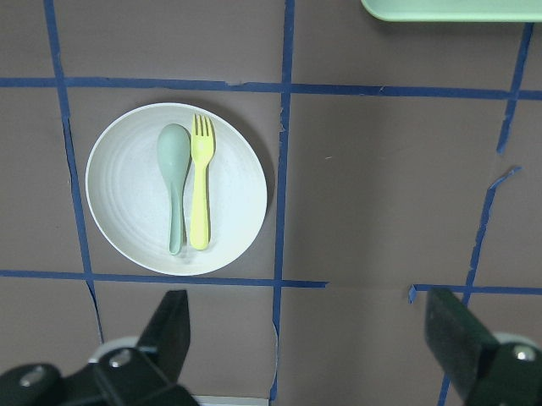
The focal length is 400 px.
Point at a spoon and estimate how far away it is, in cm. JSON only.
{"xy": [174, 141], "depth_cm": 41.8}
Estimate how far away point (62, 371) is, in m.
0.551
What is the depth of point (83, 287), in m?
0.503
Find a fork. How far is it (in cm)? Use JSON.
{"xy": [201, 145], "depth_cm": 42.1}
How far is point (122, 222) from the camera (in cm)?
45.6
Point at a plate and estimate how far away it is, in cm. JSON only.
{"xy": [127, 192], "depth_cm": 45.0}
